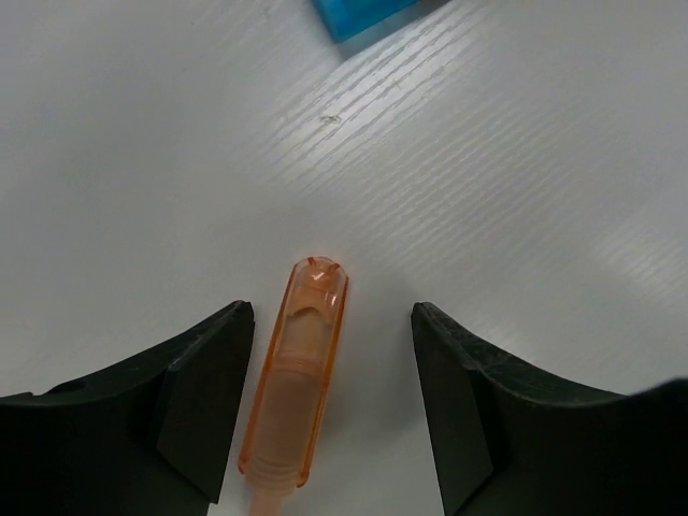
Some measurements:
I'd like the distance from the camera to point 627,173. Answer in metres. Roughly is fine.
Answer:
0.15 metres
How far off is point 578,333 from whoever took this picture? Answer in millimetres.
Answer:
153 millimetres
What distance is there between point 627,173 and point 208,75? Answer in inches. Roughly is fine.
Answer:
6 inches
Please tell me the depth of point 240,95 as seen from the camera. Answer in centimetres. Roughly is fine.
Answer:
15 centimetres
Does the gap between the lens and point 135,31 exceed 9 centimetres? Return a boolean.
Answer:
true
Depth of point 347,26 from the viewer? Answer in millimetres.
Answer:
135 millimetres
